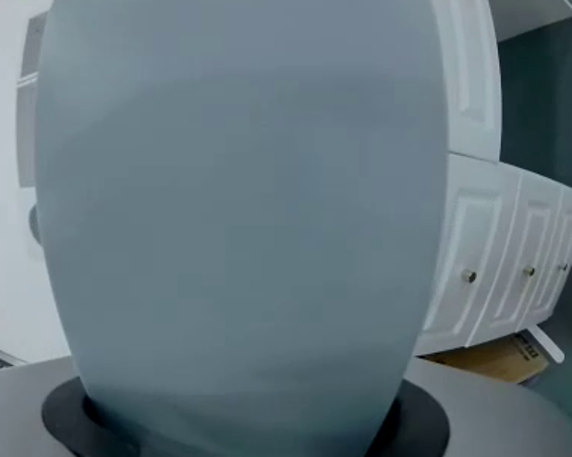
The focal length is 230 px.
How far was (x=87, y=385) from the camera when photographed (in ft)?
0.153

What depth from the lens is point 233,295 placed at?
0.043 metres

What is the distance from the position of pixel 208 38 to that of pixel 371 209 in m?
0.041

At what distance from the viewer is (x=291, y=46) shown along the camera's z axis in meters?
0.032

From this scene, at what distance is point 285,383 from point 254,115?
0.059m

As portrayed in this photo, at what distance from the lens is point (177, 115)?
33mm

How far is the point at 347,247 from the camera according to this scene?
44 millimetres

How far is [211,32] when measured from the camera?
0.030m

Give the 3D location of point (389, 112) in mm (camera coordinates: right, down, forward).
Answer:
(19, -20, 38)

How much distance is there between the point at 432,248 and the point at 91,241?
0.238 ft

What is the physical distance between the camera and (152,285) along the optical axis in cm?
4.1

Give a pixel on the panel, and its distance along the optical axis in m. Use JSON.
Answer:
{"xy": [250, 171], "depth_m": 0.037}

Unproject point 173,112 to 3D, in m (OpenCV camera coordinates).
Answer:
(-0.018, -0.020, 0.033)

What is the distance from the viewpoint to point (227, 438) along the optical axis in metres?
0.055

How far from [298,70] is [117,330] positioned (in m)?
0.067
